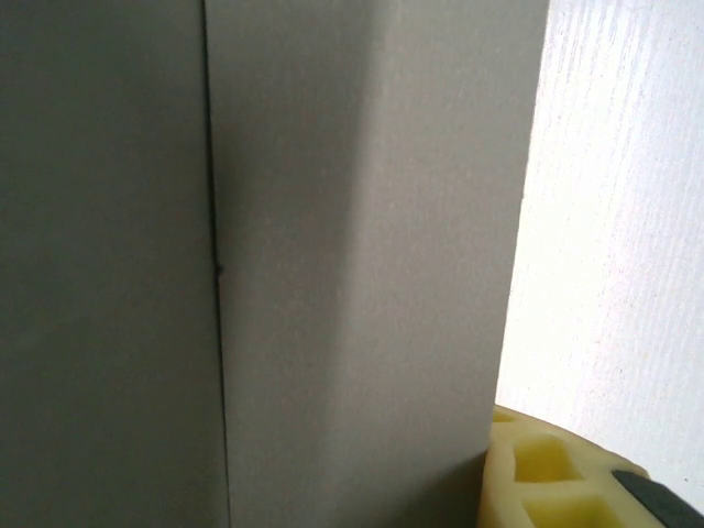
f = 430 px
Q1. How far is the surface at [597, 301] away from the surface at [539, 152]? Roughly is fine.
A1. 6 cm.

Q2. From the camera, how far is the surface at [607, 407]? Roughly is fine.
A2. 18 cm.

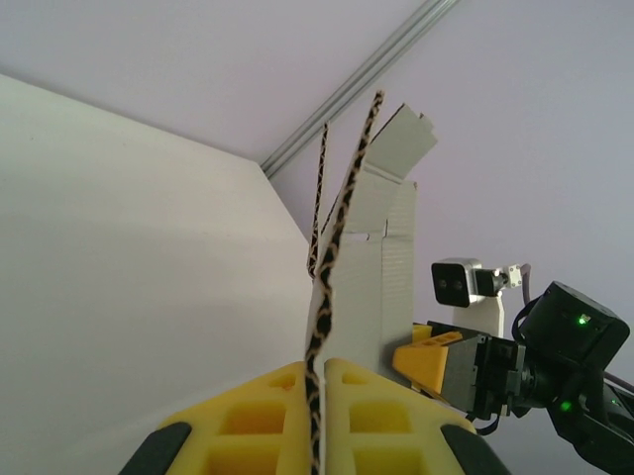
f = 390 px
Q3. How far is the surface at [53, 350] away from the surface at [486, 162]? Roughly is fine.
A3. 73 cm.

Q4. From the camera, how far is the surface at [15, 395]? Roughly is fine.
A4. 27 cm.

